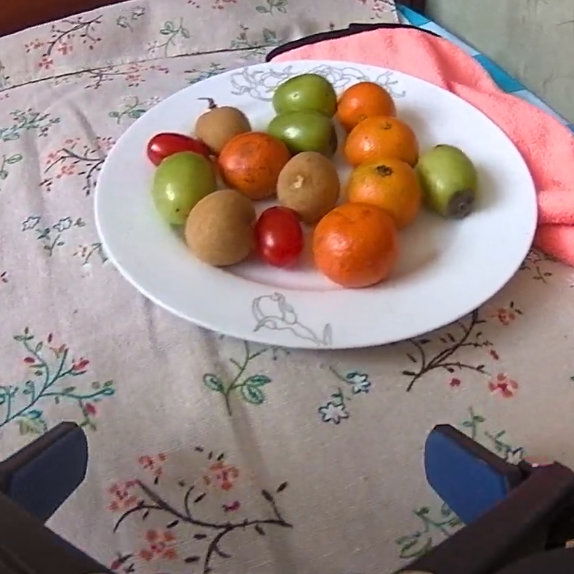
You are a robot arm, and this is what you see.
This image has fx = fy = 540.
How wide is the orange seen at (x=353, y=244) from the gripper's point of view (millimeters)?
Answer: 31
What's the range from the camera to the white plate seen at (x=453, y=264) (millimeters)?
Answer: 202
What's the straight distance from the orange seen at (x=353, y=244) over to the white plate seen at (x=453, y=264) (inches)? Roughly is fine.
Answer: 2
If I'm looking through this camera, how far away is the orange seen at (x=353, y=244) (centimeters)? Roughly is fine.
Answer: 19
